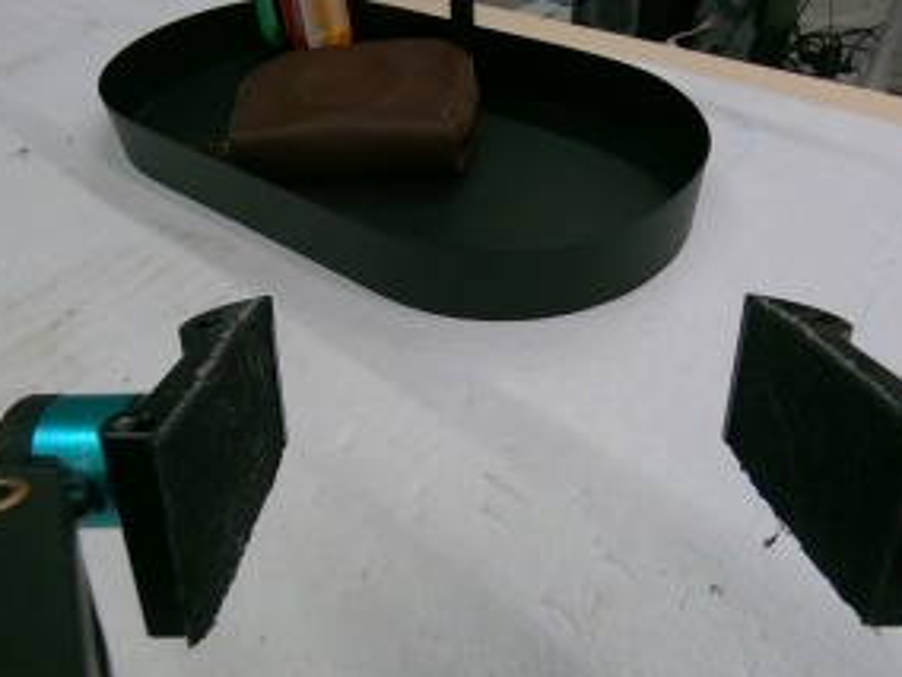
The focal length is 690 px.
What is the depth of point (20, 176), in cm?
32.6
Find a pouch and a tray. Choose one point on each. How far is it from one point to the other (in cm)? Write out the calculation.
Pouch: pixel (354, 109), depth ≈ 28.8 cm
Tray: pixel (509, 268), depth ≈ 21.8 cm
Difference across the image ≈ 9.8 cm
Depth difference = 28.8 − 21.8 = 7.0 cm
Total distance = √(difference across the image² + depth difference²) = √(9.8² + 7.0²) = 12.0 cm
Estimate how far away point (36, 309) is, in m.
0.255
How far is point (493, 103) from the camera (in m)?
0.339
